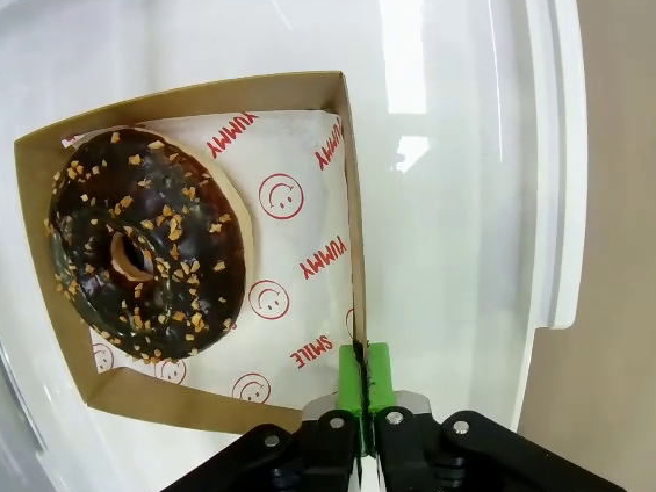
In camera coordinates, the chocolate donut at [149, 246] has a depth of 13.6 cm.
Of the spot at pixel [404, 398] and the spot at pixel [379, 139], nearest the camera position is the spot at pixel [404, 398].
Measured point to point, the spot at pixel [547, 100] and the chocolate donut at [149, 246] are 15.2 cm apart.
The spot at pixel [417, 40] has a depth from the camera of 13.4 cm.
